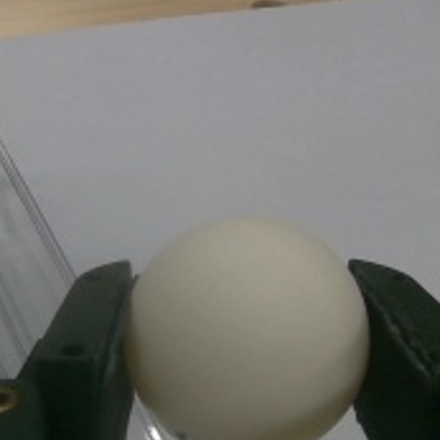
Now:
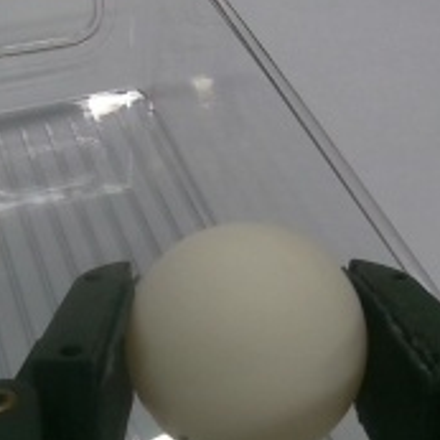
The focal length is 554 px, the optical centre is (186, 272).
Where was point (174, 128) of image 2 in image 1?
out of view
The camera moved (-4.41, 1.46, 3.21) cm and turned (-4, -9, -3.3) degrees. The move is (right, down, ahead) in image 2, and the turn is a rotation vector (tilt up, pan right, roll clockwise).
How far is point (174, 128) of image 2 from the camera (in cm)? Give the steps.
In image 1: out of view, so can't triangulate
Depth ≈ 23.7 cm
